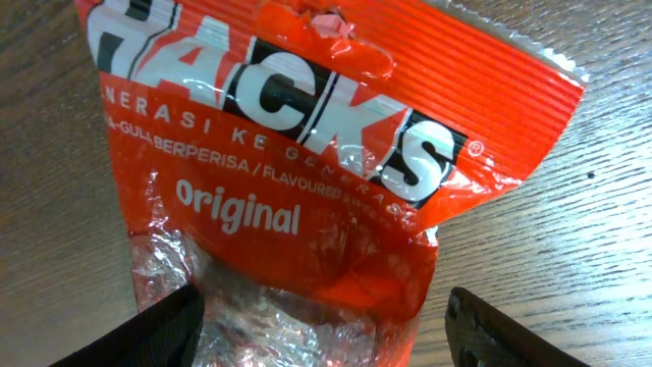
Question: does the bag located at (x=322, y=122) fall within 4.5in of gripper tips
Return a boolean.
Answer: True

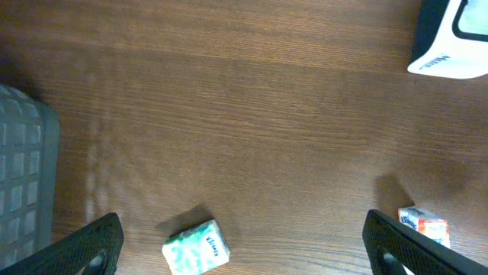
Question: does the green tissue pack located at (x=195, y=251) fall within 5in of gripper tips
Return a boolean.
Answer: False

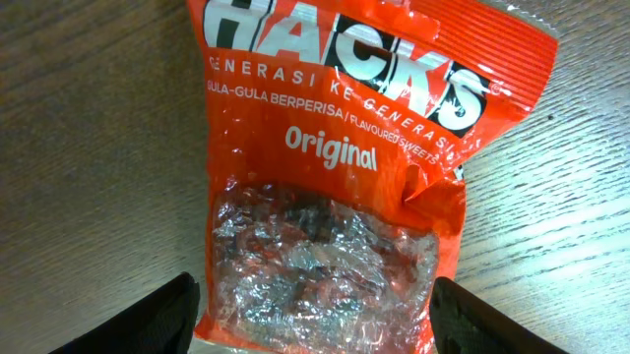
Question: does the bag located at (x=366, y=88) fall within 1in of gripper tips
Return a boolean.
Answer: False

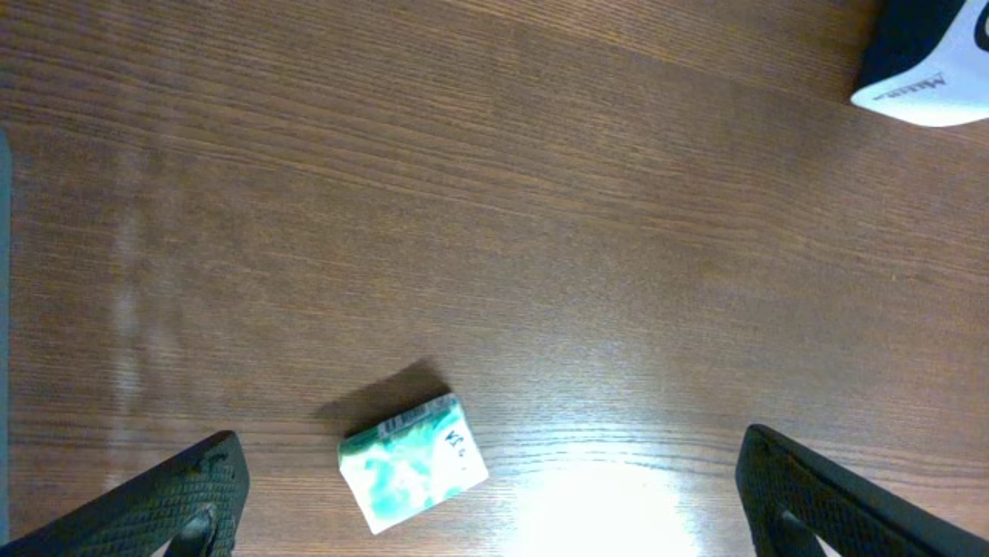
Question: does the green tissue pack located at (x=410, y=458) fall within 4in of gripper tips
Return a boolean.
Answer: False

